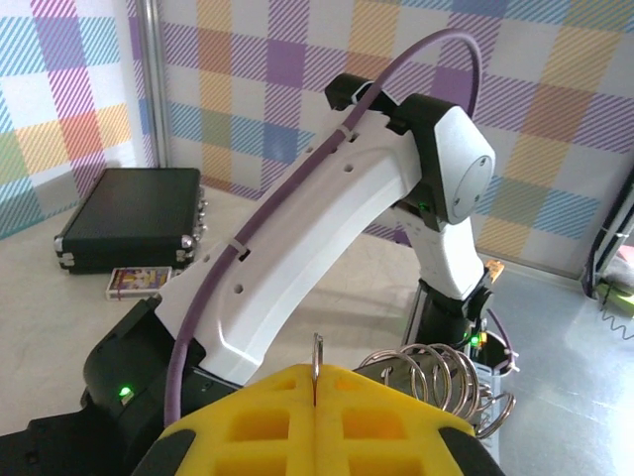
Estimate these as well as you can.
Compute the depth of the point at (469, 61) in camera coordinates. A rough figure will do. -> About 69 cm
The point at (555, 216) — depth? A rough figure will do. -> About 75 cm
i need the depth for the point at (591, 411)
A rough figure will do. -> About 51 cm
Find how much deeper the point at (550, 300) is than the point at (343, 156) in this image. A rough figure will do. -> About 46 cm
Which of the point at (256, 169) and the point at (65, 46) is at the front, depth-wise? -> The point at (65, 46)
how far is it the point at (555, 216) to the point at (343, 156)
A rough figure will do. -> About 68 cm
